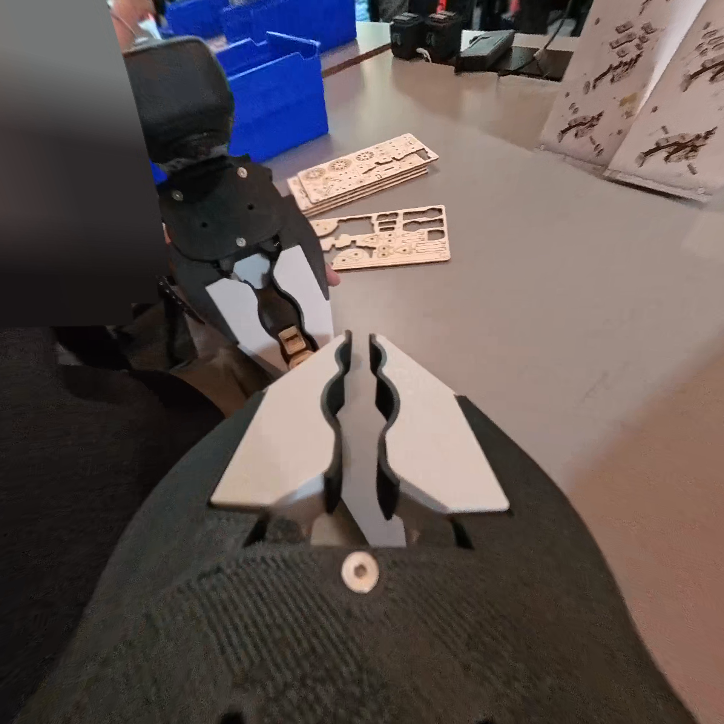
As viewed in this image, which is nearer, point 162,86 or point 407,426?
point 407,426

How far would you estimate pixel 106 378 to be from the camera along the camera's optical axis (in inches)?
9.40

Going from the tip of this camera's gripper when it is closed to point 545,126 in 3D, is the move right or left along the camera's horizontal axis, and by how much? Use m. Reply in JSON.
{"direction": "right", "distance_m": 0.209}

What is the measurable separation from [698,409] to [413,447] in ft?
0.688

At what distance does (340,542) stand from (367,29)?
1218mm

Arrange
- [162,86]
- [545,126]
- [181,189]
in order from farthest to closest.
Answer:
[545,126] > [181,189] > [162,86]

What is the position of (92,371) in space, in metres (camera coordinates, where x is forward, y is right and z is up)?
(0.237, -0.211, -0.008)

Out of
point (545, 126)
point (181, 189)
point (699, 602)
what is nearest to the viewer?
point (699, 602)

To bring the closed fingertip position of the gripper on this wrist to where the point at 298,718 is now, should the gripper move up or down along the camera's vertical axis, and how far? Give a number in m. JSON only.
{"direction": "down", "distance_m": 0.058}

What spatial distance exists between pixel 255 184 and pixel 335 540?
0.224 meters

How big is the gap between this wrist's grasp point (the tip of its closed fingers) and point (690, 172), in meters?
0.339

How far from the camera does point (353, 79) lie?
0.630 metres

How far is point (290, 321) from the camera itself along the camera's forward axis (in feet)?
0.917

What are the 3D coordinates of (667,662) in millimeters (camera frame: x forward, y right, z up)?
(127, 128, -126)

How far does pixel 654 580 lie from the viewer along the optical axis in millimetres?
141

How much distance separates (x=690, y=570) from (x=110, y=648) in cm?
21.9

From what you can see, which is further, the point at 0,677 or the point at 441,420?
the point at 0,677

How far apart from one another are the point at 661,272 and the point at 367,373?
0.241 meters

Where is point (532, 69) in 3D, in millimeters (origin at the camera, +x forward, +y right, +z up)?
(491, 276, 472)

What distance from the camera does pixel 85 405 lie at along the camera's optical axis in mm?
190

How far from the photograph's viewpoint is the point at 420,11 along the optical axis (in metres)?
0.613

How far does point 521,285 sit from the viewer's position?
254 mm

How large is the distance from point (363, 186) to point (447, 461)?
1.240ft

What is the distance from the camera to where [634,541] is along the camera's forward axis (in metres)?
0.150

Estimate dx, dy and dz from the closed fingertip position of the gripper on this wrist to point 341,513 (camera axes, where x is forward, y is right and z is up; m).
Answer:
(0.036, -0.013, -0.108)

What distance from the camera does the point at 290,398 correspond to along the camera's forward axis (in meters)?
0.092

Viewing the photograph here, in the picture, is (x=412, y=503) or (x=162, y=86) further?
(x=162, y=86)
